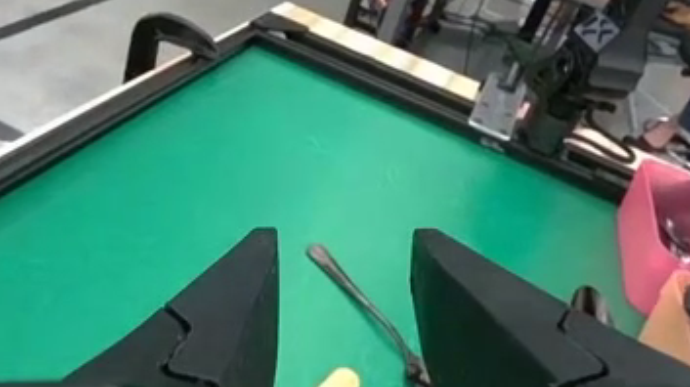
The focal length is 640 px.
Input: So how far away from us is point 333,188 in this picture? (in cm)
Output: 57.6 centimetres
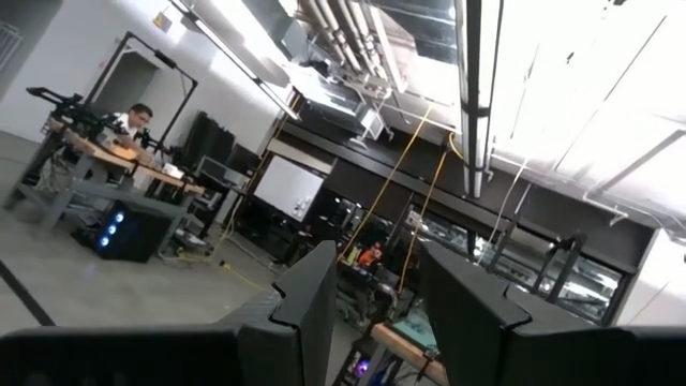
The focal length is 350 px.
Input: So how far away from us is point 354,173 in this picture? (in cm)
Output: 568.3 centimetres
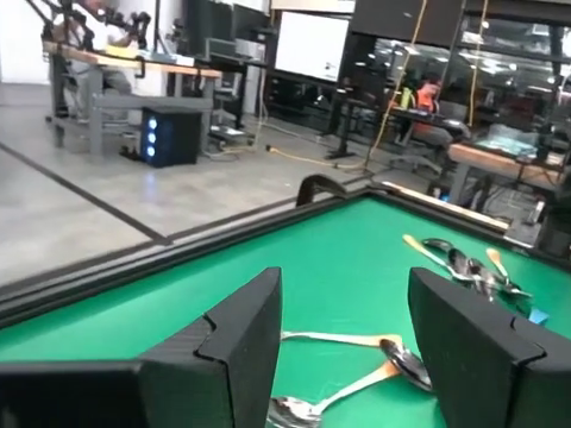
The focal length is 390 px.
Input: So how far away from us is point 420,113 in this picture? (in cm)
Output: 386.8 centimetres
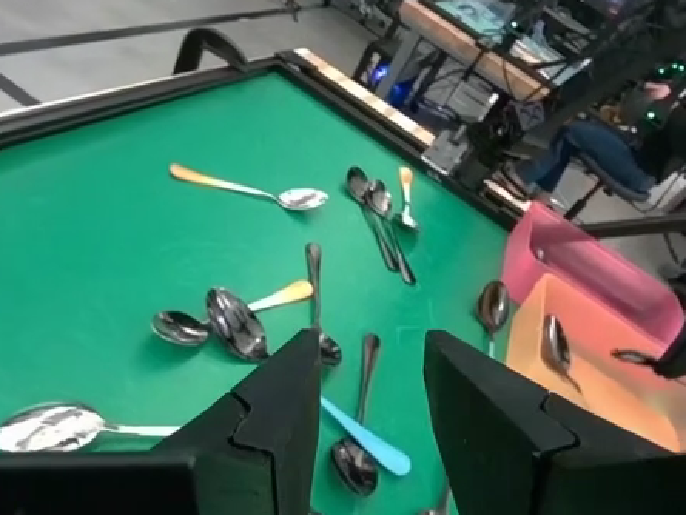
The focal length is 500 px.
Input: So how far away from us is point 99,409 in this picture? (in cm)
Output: 29.9 centimetres
